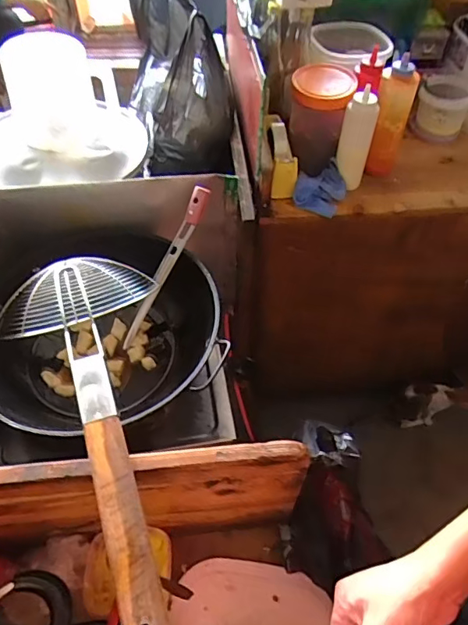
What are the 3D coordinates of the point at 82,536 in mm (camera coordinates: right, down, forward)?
(-187, 275, 600)

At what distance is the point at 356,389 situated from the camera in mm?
1502

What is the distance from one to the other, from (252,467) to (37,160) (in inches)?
25.65

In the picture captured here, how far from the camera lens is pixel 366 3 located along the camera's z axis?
3.983 feet

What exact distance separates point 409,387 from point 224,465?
46.17 inches

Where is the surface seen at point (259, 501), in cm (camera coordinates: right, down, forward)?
(3.0, 22.5, 58.1)

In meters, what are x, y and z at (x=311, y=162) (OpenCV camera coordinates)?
(0.167, -0.323, 1.050)

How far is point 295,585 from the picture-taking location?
2.108ft

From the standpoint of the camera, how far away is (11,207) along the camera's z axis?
0.76 m

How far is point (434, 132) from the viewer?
1.15m

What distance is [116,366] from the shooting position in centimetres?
71.7

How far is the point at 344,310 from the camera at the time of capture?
1.24 m

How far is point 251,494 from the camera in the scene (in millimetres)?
560

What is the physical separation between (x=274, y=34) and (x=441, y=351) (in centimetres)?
91.1

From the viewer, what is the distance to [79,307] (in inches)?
22.88

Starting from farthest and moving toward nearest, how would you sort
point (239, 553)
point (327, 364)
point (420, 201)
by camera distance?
point (327, 364), point (420, 201), point (239, 553)

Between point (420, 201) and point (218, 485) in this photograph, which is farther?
point (420, 201)

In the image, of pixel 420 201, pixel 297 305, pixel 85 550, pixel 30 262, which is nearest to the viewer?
pixel 85 550

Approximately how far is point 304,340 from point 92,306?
81.5 centimetres

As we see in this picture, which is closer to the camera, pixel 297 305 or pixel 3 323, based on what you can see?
pixel 3 323

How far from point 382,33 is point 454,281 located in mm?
598

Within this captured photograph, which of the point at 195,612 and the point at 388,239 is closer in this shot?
the point at 195,612

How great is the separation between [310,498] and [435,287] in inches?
27.42
